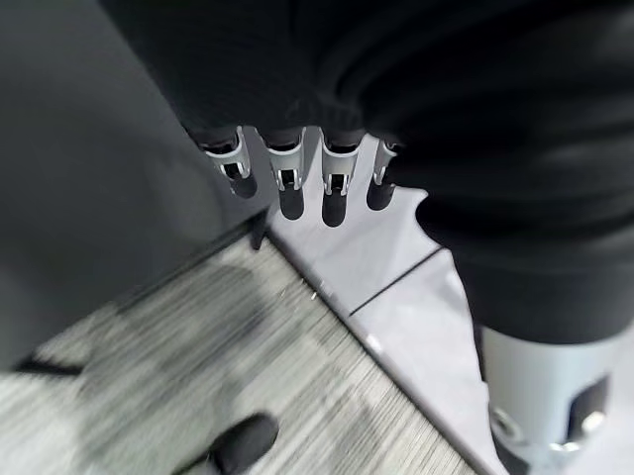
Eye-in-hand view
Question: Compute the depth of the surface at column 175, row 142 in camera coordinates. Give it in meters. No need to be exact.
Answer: 0.25 meters

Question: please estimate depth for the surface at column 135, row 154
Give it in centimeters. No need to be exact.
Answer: 23 centimeters

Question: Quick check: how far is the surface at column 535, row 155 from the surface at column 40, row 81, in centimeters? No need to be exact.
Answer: 23 centimeters

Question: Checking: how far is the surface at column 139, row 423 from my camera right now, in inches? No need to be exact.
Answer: 22 inches

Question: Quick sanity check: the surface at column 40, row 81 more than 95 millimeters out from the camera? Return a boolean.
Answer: true

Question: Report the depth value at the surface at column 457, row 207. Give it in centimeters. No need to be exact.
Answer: 6 centimeters

